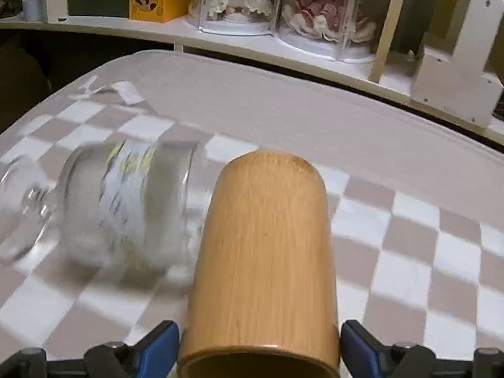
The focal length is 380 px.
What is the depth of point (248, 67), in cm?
55.1
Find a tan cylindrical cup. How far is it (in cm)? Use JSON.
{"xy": [261, 341], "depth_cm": 11.7}
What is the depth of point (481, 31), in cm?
41.5
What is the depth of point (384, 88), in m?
0.54
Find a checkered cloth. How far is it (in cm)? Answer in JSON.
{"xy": [424, 274], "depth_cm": 24.7}
